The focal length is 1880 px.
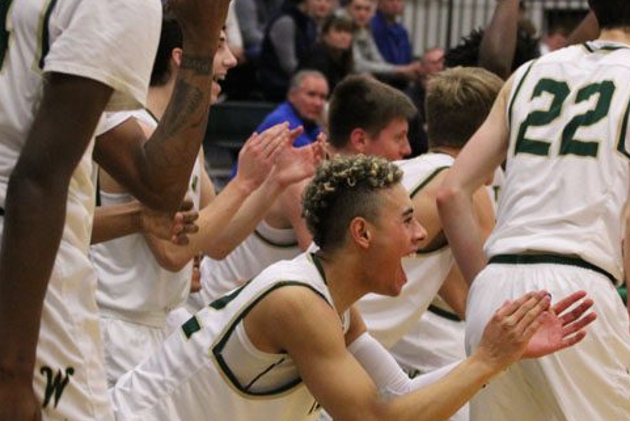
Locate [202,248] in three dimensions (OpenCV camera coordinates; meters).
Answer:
(-0.30, 0.10, 5.04)

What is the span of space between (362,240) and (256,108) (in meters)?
10.0

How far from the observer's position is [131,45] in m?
3.31

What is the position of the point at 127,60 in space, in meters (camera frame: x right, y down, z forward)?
(-0.33, -0.26, 3.30)

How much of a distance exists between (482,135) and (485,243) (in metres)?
0.35

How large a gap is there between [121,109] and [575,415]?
211cm

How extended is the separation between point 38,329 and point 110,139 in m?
0.56

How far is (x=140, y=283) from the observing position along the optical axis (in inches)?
203

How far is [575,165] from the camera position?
520 cm

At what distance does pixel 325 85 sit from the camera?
8.96 m

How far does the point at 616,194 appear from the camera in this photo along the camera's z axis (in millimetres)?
5176

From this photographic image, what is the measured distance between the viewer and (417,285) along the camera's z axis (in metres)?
6.00

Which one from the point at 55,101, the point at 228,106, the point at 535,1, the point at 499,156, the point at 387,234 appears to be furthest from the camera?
the point at 535,1

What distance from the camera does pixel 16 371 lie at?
3.22 metres

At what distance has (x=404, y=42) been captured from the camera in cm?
1705

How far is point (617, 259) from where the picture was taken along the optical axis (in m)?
5.22

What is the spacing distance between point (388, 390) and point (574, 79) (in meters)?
1.13

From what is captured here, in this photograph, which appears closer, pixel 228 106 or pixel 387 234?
pixel 387 234

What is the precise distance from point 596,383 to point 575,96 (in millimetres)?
804

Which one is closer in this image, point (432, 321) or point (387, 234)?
point (387, 234)

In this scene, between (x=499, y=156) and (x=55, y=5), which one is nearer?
(x=55, y=5)

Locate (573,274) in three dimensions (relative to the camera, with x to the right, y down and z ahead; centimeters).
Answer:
(70, 17, 513)

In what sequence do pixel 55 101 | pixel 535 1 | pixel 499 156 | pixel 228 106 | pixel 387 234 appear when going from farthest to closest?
pixel 535 1 → pixel 228 106 → pixel 499 156 → pixel 387 234 → pixel 55 101
